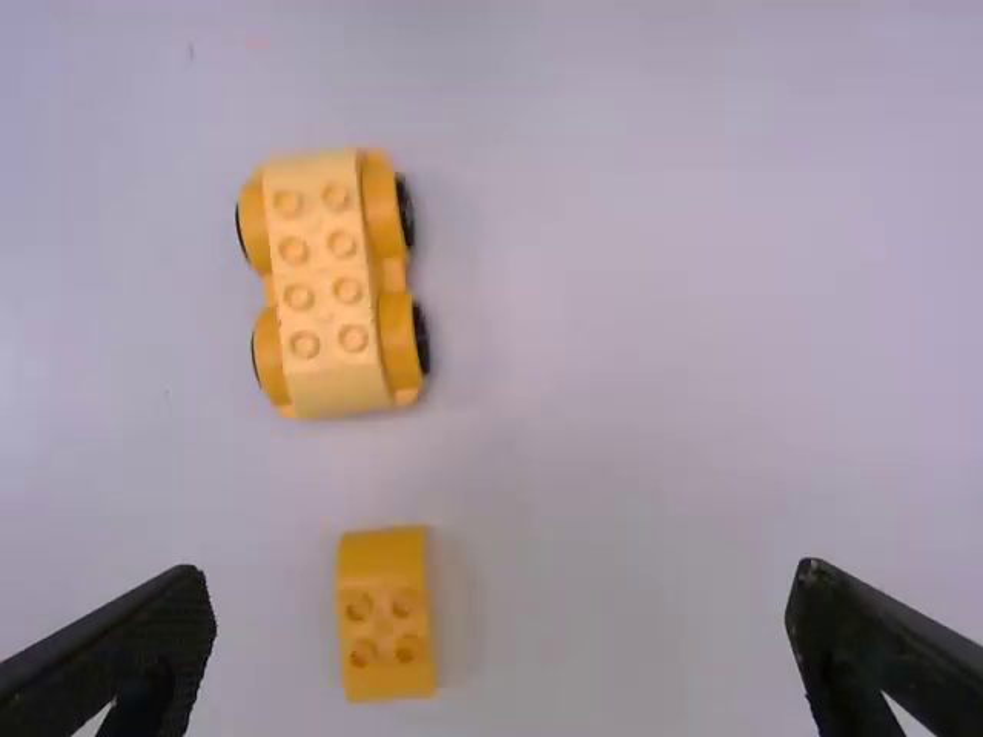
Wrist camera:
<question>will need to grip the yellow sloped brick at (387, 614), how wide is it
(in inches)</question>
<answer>I'd put it at 1.3 in.</answer>
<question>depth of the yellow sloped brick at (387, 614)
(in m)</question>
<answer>Around 0.208 m.</answer>
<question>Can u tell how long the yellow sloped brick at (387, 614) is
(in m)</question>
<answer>Around 0.058 m long.</answer>
